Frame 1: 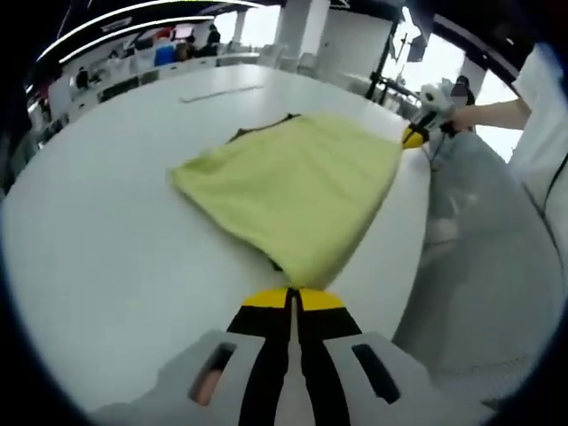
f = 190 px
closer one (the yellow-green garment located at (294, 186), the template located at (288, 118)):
the yellow-green garment
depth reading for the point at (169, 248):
14 centimetres
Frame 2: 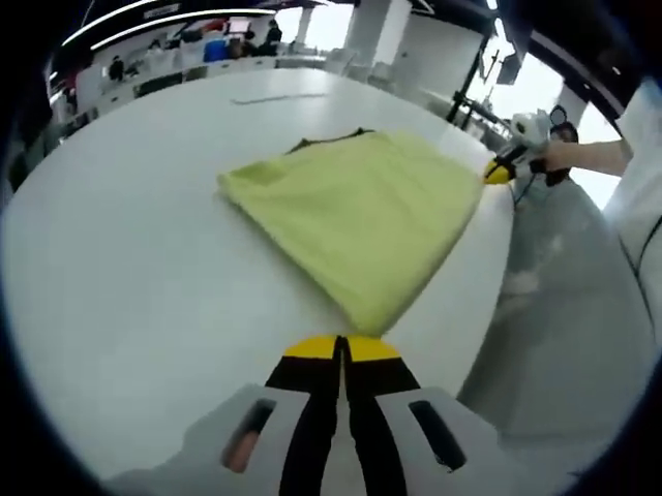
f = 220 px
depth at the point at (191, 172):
21 centimetres
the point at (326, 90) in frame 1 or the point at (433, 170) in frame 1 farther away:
the point at (326, 90) in frame 1
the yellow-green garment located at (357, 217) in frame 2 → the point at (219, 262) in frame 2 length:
12 centimetres
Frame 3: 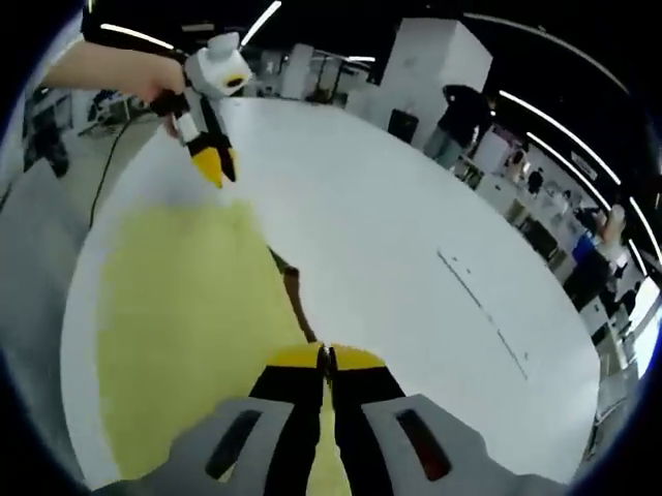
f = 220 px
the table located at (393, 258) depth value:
31 centimetres
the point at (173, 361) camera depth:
13 centimetres
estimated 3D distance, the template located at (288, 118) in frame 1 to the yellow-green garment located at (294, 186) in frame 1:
20 centimetres
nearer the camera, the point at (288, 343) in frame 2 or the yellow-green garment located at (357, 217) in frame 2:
the point at (288, 343) in frame 2
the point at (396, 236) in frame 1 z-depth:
20 centimetres
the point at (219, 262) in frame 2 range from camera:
15 centimetres
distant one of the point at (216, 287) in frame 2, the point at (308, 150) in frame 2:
the point at (308, 150) in frame 2
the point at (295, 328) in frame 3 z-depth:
19 centimetres
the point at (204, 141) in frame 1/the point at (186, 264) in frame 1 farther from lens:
the point at (204, 141) in frame 1
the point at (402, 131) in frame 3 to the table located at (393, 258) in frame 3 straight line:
247 centimetres
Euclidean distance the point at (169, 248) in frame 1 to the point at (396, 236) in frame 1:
24 centimetres
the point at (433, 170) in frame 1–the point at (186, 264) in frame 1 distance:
51 centimetres
